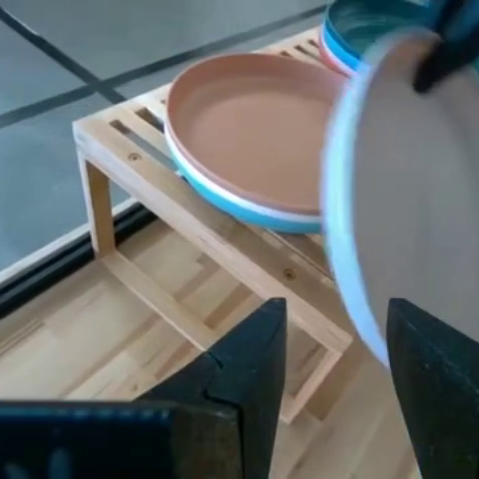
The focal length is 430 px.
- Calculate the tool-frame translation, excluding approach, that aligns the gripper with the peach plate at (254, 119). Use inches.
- left: 2.0 in and up: 1.2 in
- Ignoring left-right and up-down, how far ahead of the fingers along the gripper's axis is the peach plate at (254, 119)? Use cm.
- 25.8 cm
